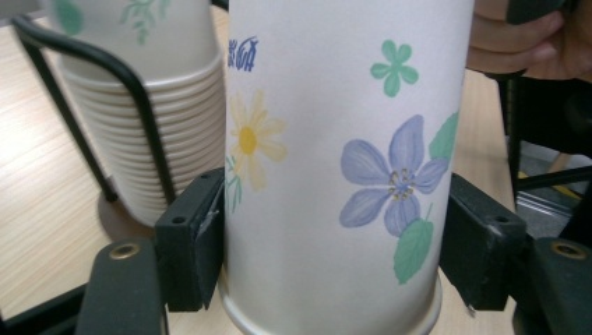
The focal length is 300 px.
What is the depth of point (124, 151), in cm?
14.6
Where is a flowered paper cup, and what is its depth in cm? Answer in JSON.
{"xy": [346, 67], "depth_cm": 4.8}
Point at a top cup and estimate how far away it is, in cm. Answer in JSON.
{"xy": [157, 32], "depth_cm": 11.4}
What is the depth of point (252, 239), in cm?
6.1
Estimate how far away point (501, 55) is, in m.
0.17
